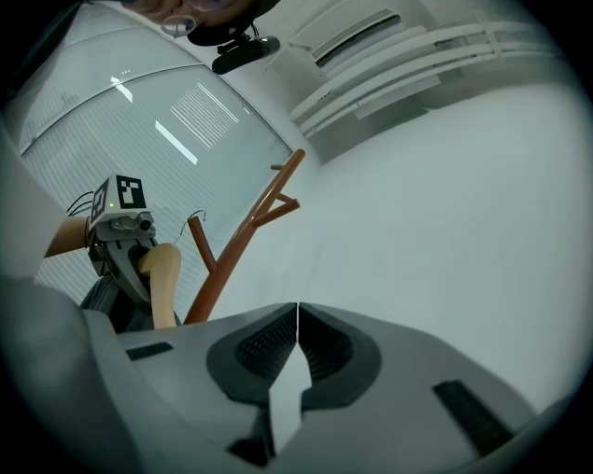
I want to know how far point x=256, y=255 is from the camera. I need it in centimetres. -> Roughly 64.4cm.
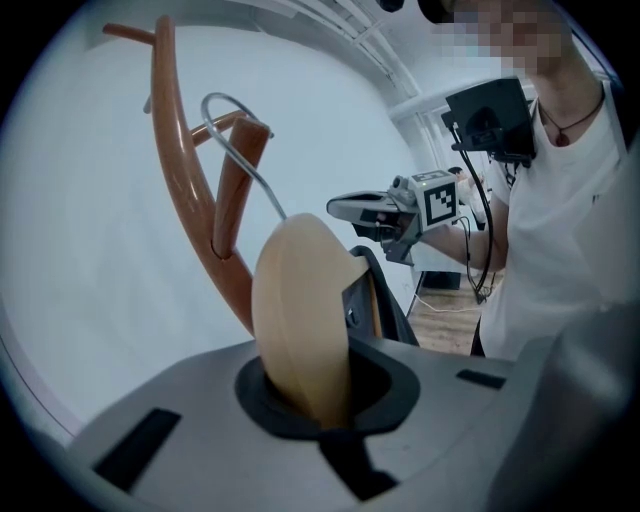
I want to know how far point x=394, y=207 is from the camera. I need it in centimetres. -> Roughly 29.6cm.
